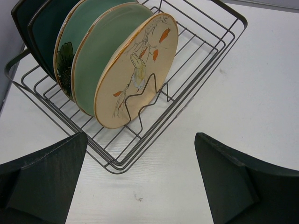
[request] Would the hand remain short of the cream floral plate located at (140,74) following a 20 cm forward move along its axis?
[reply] No.
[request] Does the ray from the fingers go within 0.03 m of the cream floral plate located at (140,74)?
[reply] No.
